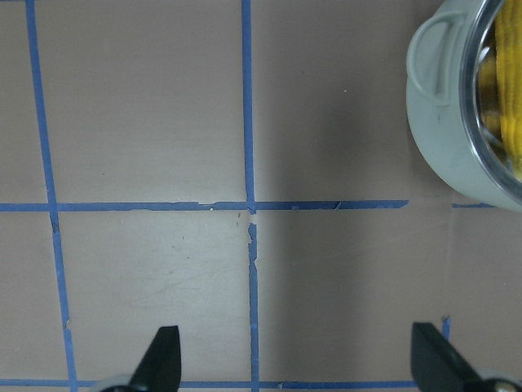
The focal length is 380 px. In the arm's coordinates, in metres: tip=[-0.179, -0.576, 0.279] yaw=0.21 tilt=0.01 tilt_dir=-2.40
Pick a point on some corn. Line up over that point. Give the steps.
Corn: at (508, 20)
Where the gripper would land: (278, 216)
Gap right in the image ≈ 0.206 m
Gap up in the image ≈ 0.188 m
Image right, in the arm's axes = (cos(yaw), sin(yaw)) = (cos(0.21), sin(0.21)) = (0.978, 0.208)
Image up, in the arm's axes = (-sin(yaw), cos(yaw)) = (-0.208, 0.978)
Move = gap right * image right + gap up * image up = 0.206 * (0.978, 0.208) + 0.188 * (-0.208, 0.978) = (0.162, 0.227) m
Target = tip + move = (-0.179, -0.576) + (0.162, 0.227) = (-0.017, -0.349) m
Length of the move = sqrt(0.162^2 + 0.227^2) = 0.279 m
Lined up before moving (within 0.02 m)? 0.279 >= 0.02, so no
